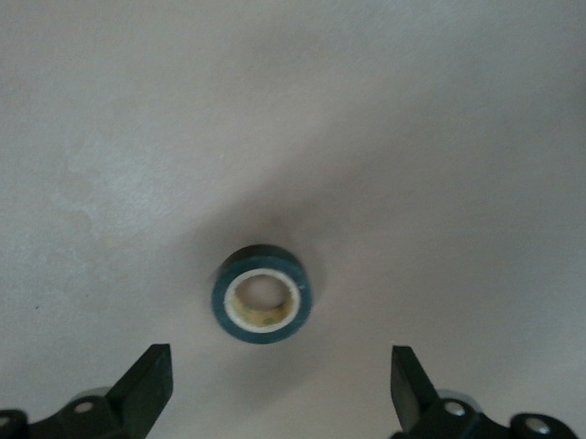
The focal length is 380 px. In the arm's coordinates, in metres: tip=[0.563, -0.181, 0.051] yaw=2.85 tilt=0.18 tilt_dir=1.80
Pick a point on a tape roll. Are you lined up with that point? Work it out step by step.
Tape roll: pixel (261, 307)
Going straight down, the gripper lands at: (279, 325)
Error right in the image ≈ -0.009 m
Error up in the image ≈ 0.003 m
Image right, in the arm's axes = (cos(yaw), sin(yaw)) = (cos(2.85), sin(2.85)) = (-0.958, 0.287)
Image up, in the arm's axes = (-sin(yaw), cos(yaw)) = (-0.287, -0.958)
Move = error right · image right + error up · image up = -0.009 · (-0.958, 0.287) + 0.003 · (-0.287, -0.958) = (0.008, -0.005) m
New position = tip + move = (0.563, -0.181) + (0.008, -0.005) = (0.571, -0.186) m
Length of the move = √(0.008² + (-0.005)²) = 0.009 m
Lined up (within 0.02 m)? 0.009 < 0.02, so yes
